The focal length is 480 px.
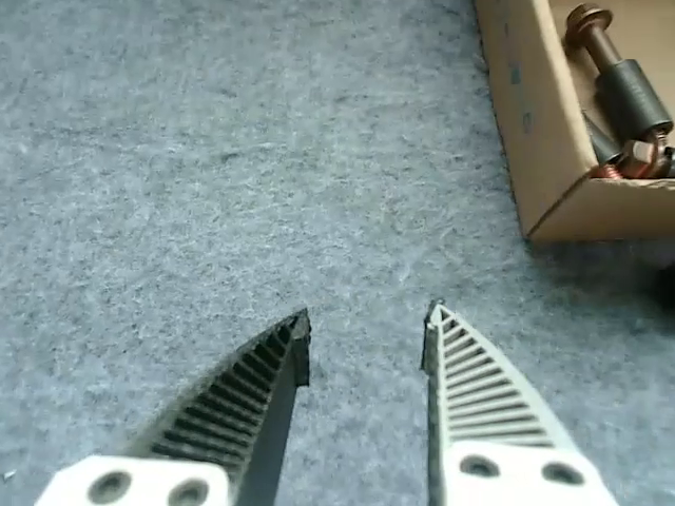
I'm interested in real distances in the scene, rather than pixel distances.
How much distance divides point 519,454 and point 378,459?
0.086 metres

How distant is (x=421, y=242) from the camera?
187 millimetres

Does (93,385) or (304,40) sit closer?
(93,385)

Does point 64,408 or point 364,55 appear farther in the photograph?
point 364,55

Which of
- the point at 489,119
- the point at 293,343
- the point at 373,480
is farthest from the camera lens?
the point at 489,119

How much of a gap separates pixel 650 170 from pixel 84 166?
0.745 feet

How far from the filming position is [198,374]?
167 mm

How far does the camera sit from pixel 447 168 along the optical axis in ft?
0.662

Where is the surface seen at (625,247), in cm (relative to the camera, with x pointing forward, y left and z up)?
(18.6, -11.2, 0.2)

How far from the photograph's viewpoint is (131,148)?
208 mm

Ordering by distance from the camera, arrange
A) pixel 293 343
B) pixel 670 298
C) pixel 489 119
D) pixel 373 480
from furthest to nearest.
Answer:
pixel 489 119, pixel 670 298, pixel 373 480, pixel 293 343

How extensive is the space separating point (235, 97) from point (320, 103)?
39 millimetres

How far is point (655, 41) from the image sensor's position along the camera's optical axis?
22.8 centimetres

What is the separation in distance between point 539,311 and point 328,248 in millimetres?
82

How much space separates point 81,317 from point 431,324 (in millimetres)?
130

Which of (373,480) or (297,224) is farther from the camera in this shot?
(297,224)

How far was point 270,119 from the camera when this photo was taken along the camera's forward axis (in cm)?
21.3

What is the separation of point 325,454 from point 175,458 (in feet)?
0.279

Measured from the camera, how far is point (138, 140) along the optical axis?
20.9cm

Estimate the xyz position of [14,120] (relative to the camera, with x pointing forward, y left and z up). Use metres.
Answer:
(0.214, 0.145, 0.059)

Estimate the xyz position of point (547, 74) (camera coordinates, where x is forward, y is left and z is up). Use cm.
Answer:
(16.1, -7.1, 6.0)

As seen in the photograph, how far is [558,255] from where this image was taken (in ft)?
0.607

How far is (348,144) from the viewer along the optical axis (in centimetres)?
20.7
